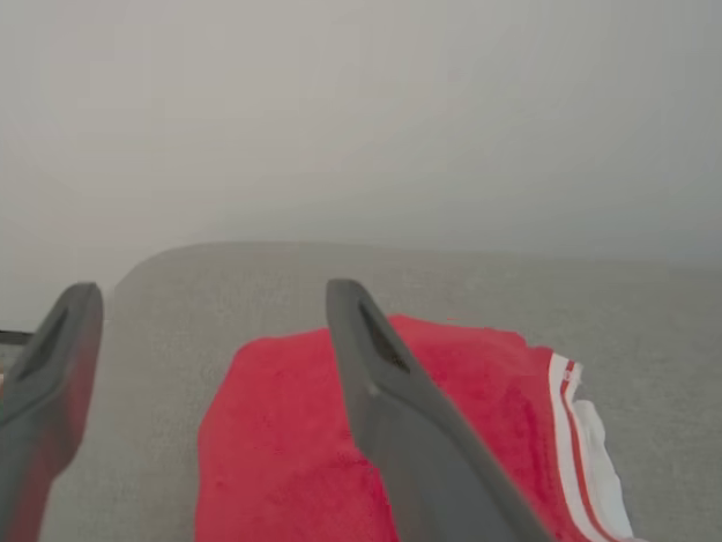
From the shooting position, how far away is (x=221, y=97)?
607 millimetres

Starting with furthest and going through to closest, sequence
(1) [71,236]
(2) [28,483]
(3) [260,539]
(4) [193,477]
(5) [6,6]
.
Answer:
(1) [71,236]
(5) [6,6]
(4) [193,477]
(3) [260,539]
(2) [28,483]

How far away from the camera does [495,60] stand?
23.06 inches

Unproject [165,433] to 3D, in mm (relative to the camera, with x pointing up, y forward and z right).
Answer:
(-108, 358, -126)

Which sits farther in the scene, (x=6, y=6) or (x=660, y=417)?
(x=6, y=6)

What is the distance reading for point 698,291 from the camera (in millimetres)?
516

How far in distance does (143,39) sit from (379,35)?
0.249 m

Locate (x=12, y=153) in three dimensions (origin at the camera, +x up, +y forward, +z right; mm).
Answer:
(153, 651, -447)

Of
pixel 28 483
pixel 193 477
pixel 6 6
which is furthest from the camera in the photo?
pixel 6 6

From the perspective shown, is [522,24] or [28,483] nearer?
[28,483]

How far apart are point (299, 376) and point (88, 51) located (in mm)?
489

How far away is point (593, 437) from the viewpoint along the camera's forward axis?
13.46 inches

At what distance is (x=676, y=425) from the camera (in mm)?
385

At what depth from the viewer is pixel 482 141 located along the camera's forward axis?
636 mm

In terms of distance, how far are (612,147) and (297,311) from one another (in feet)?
1.261

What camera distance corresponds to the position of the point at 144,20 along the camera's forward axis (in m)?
0.555

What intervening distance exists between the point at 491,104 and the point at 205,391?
0.414 meters

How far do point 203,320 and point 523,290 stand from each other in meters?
0.261

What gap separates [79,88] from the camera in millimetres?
600

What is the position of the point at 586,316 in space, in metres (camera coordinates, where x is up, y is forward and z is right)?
(-0.033, 0.473, 0.164)

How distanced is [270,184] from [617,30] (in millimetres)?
372

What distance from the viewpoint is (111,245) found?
0.733 metres

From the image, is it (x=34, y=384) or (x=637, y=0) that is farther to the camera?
(x=637, y=0)
